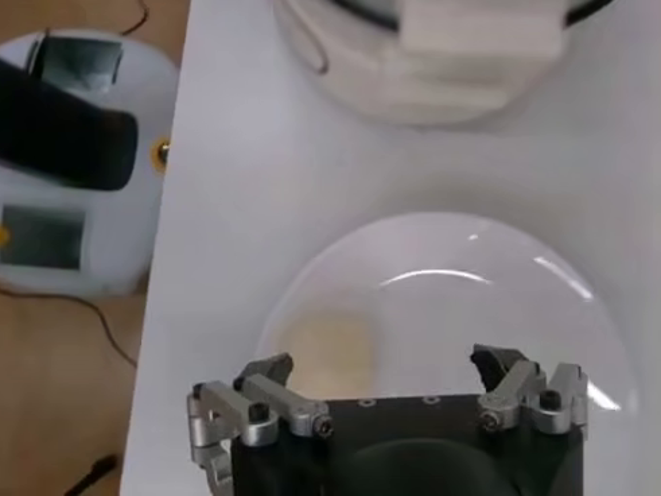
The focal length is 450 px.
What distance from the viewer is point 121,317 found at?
1.119m

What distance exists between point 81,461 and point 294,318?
1.009m

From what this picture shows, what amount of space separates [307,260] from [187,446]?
0.179m

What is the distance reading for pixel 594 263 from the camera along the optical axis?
39.0 centimetres

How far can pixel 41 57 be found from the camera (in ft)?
3.254

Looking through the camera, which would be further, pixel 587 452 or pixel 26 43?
pixel 26 43

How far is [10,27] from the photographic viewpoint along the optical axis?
4.021 feet

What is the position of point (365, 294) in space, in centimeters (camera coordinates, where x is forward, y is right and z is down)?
(37.4, 3.0, 3.9)

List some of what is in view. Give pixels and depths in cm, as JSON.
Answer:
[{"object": "plate", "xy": [518, 283], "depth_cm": 37.5}, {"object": "pale baozi", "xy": [327, 355], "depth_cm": 35.4}]

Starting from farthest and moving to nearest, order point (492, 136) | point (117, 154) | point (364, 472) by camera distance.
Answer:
point (117, 154) → point (492, 136) → point (364, 472)

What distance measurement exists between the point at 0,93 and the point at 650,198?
884 mm

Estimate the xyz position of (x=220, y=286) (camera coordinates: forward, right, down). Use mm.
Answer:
(384, -93, 33)

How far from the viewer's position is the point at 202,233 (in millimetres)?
392

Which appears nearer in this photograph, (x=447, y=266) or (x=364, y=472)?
(x=364, y=472)

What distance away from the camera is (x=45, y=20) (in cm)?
122.9

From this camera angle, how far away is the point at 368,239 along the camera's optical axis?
14.65 inches

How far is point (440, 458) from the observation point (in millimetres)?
126

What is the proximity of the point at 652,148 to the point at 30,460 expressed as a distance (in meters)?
1.357
